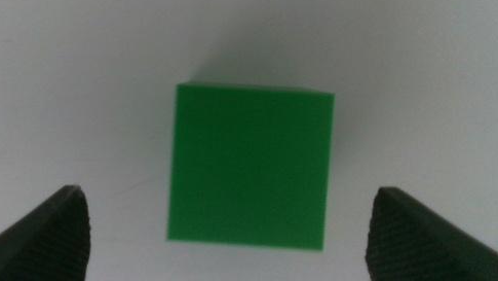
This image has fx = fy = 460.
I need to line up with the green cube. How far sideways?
8 mm to the right
